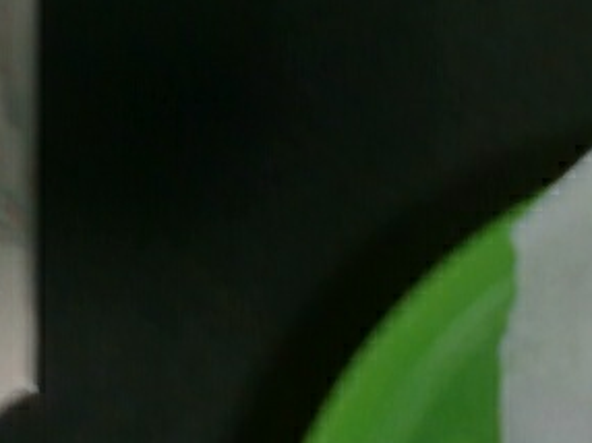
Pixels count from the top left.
Distance from camera to point (261, 30): does it exceed 21 inches?
A: Yes
B: No
B
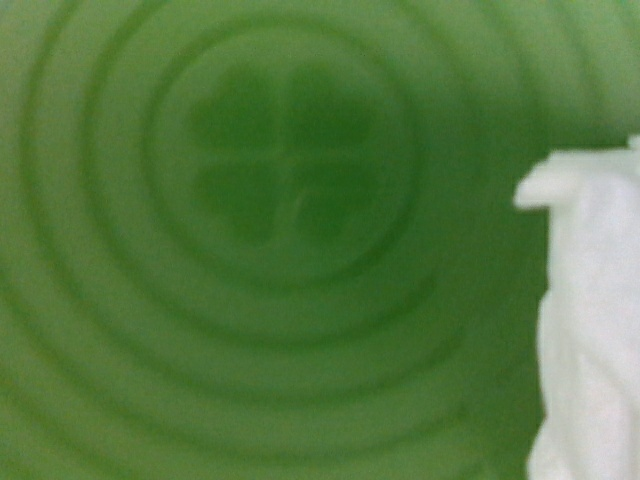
Distance from camera to point (219, 112): does it exceed 1 inch?
A: Yes
B: No
A
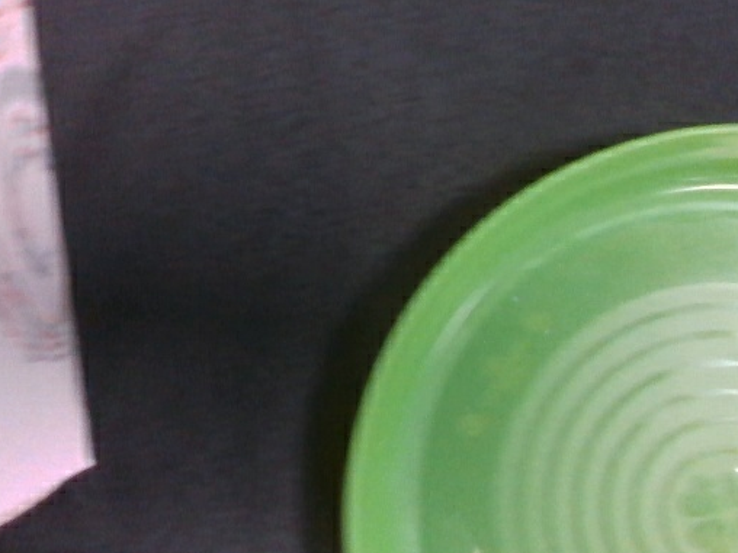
Distance from camera to point (411, 93): does it exceed 20 inches?
A: No
B: Yes
A
